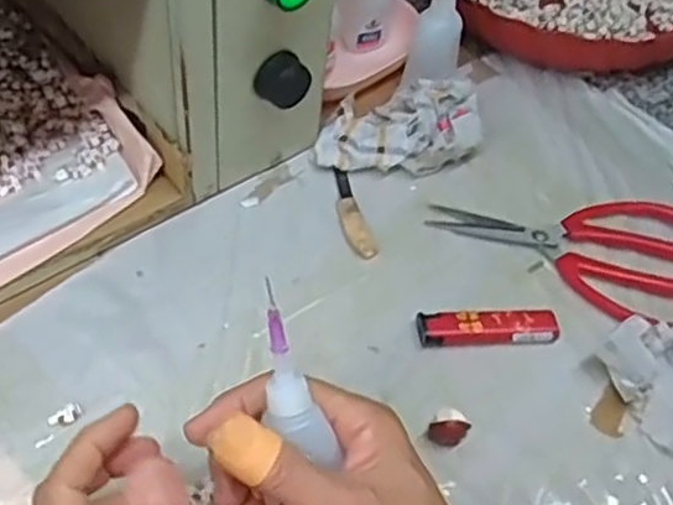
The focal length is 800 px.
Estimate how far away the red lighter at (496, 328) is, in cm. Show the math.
Endpoints: (417, 330), (559, 325)
Real span: about 7.8 cm
Apparent span = sqrt((559 - 417)^2 + (330 - 325)^2) = 142 px
Depth = focal length * real span / apparent span = 800 * 7.8 / 142 = 43.9 cm
